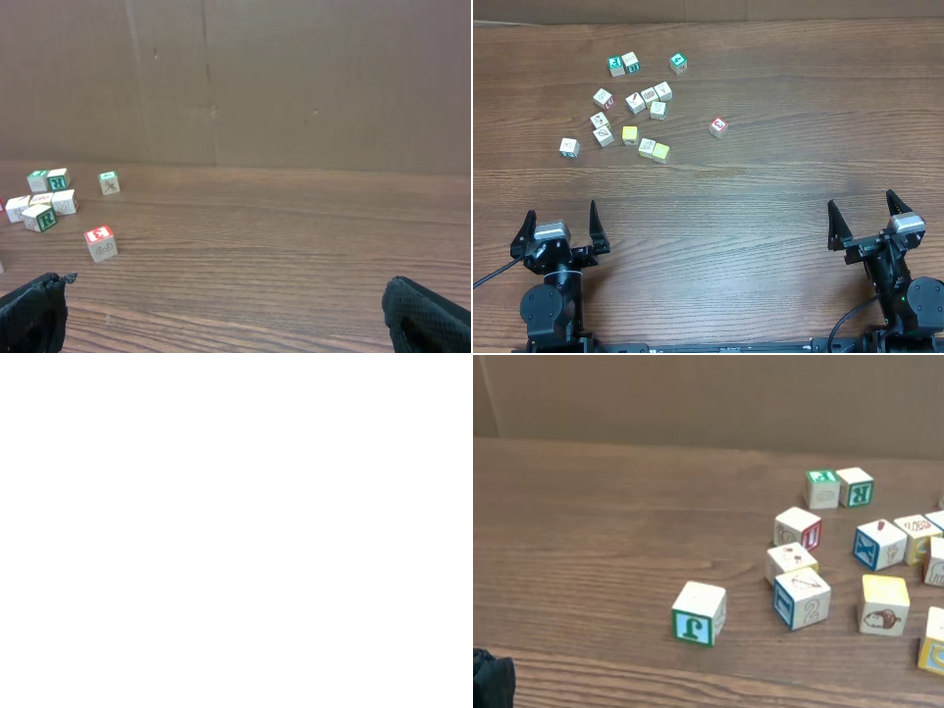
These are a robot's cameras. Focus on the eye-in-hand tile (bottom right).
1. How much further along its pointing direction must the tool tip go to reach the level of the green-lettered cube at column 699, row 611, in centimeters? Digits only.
18.0
